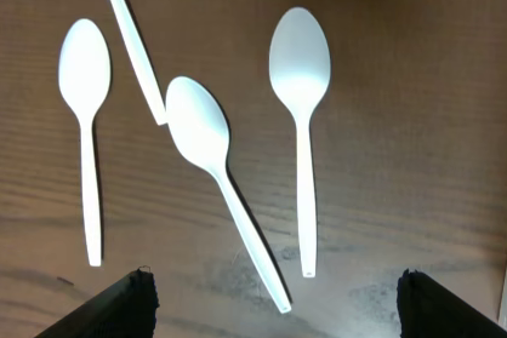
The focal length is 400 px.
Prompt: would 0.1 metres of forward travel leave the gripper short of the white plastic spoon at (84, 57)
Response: Yep

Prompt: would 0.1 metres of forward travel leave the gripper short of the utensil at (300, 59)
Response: Yep

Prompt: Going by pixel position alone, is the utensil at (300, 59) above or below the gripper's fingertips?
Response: In the photo, the utensil at (300, 59) is above the gripper's fingertips.

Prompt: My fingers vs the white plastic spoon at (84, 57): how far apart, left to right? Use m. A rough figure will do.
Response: That's 0.12 metres to the left.

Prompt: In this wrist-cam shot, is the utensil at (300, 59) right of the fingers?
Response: Yep

